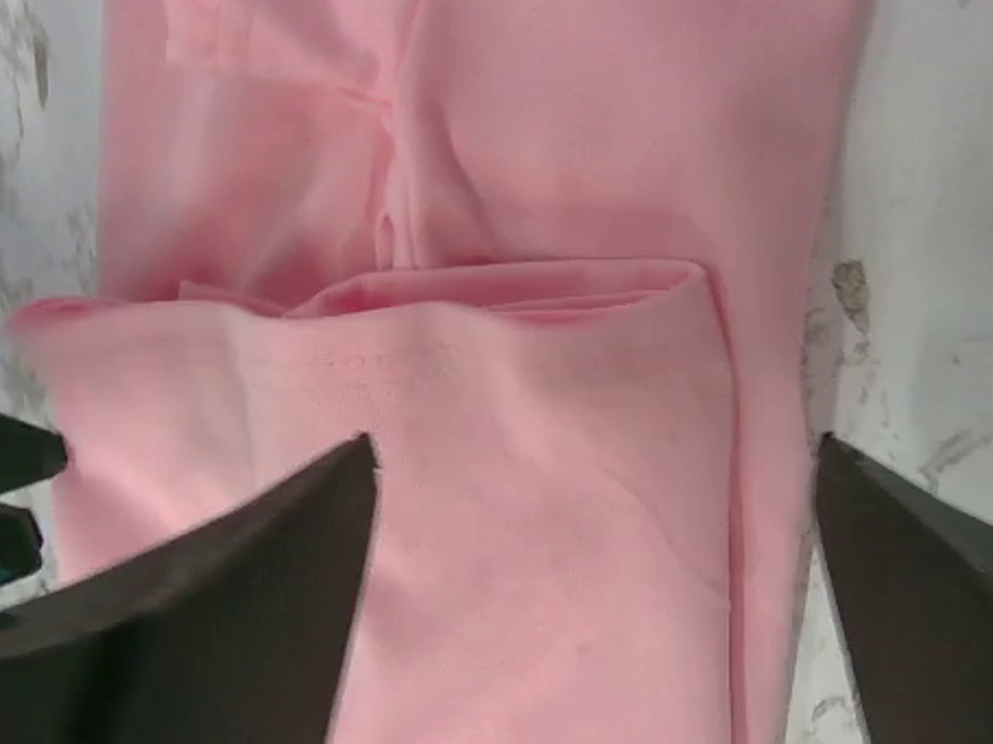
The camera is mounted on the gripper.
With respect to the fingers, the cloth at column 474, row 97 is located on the left.
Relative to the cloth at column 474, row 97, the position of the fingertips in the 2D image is lower.
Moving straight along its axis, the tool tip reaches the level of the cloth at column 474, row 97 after 8.5 centimeters.
